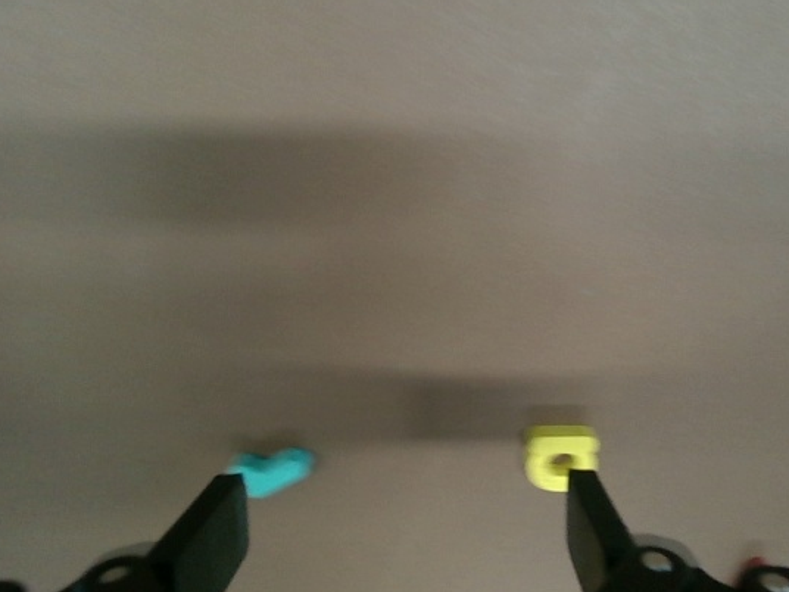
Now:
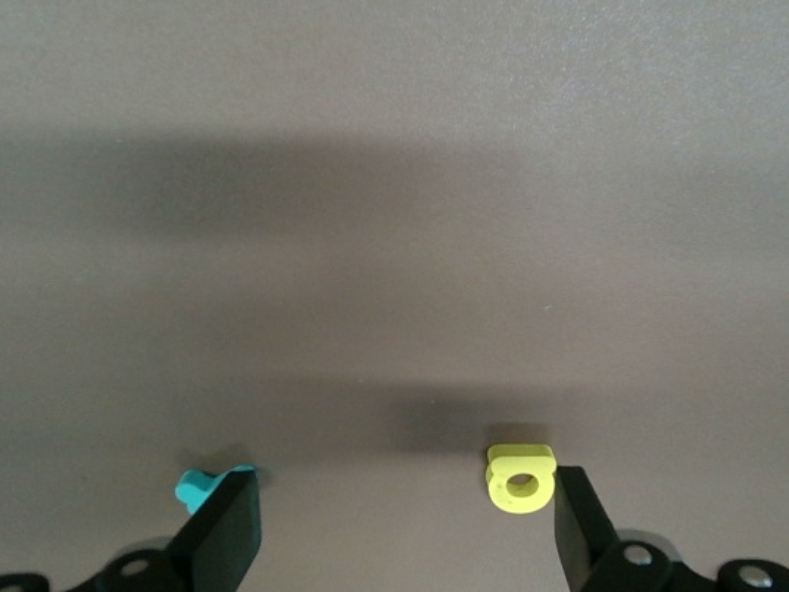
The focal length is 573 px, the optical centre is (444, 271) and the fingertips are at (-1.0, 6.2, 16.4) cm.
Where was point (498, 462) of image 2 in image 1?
[535, 442]
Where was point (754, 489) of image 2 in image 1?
[788, 467]
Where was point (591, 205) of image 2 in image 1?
[625, 191]
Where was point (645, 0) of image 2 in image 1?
out of view
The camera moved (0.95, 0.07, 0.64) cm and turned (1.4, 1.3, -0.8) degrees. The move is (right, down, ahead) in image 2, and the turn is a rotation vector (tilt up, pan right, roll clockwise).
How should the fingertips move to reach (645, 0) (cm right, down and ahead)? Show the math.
Match in image 1: out of view, so can't triangulate
Depth by eye ≈ 17.2 cm
Right of the camera = (x - centre x) × depth / focal length = (645 - 444) × 17.2 / 573 = 6.0 cm
Down from the camera = (y - centre y) × depth / focal length = (0 - 271) × 17.2 / 573 = -8.1 cm
Offset = (right, down, depth) - fingertips = (6.0, -8.1, 17.2) - (-1.0, 6.2, 16.4) = (7.0, -14.3, 0.8) cm
Would the fingertips close on that exact spot? no
